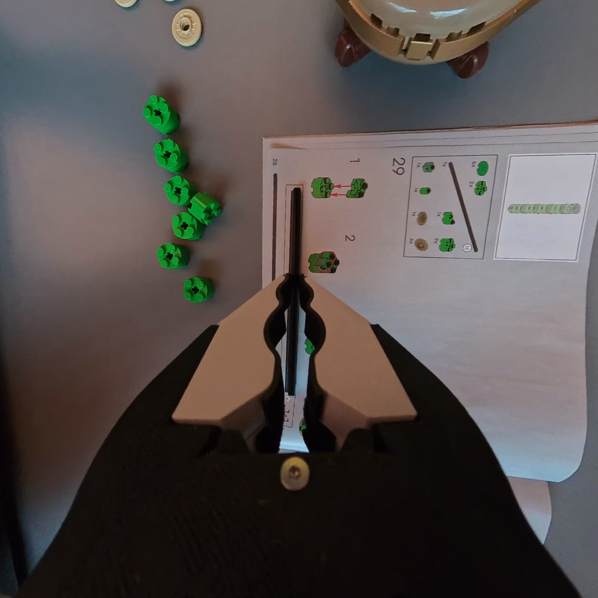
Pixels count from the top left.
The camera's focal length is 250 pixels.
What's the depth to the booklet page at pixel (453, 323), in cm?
It's 14.4cm away.
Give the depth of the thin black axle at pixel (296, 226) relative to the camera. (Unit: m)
It's about 0.150m away.
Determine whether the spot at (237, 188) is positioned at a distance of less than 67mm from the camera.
no
